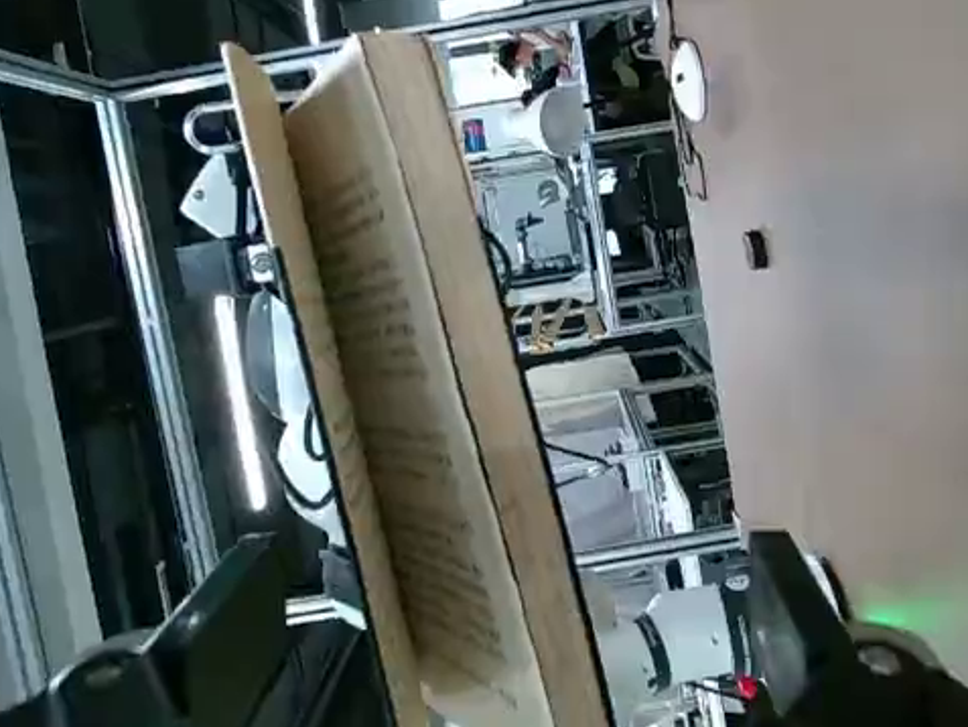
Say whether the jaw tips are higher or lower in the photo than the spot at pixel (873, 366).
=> Lower.
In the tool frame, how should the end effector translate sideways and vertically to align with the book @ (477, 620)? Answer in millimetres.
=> Left: 11 millimetres, down: 30 millimetres.
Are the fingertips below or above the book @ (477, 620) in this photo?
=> Above.
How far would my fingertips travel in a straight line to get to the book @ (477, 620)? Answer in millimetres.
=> 37 millimetres.
